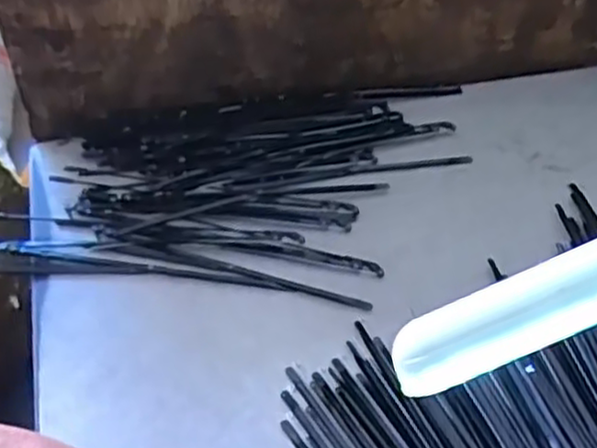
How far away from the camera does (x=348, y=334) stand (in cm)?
41.6

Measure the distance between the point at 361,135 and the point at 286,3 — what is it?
110mm

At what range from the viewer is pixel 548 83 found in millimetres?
605

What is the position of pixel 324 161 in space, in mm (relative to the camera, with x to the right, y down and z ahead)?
(21, -45, 519)

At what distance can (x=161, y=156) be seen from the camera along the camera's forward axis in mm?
515

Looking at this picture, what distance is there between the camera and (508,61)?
1.981 feet

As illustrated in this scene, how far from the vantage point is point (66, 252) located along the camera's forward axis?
46.6cm

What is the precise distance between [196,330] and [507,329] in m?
0.272

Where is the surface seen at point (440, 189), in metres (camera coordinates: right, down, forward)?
(0.104, -0.025, 0.508)

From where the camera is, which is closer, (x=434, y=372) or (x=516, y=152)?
(x=434, y=372)

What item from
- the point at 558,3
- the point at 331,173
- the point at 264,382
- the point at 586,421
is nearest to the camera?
the point at 586,421

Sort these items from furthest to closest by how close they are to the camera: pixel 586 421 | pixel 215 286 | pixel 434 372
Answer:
pixel 215 286
pixel 586 421
pixel 434 372

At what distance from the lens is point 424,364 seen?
0.605 feet

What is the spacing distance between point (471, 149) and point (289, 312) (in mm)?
208

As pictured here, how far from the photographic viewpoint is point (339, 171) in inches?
20.26

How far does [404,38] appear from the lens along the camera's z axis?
0.570 metres

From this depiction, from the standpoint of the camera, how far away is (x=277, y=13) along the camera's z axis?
0.529 m

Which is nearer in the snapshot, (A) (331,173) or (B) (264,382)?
(B) (264,382)

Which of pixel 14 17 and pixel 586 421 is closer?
pixel 586 421

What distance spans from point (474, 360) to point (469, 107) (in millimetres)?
427

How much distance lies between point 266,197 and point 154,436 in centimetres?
18.2

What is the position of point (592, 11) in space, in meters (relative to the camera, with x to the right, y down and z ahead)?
(0.257, -0.185, 0.595)

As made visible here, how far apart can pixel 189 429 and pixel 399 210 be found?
0.205 meters
